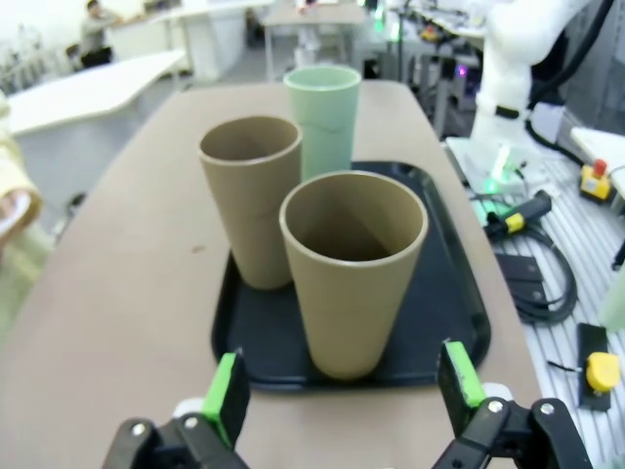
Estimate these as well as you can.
Prompt: Which is more close to camera, the tan cup at [352, 283] or the control box at [532, 265]? Format: JSON
Response: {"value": "tan cup"}

Prompt: Of pixel [147, 266] and pixel [66, 65], which one is farther from the camera? Format: JSON
Response: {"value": "pixel [66, 65]"}

Prompt: What is the depth separation between pixel [54, 106] and pixel [397, 38], the farther of the two? Report lengths in meters. Format: JSON
Response: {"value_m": 0.854}

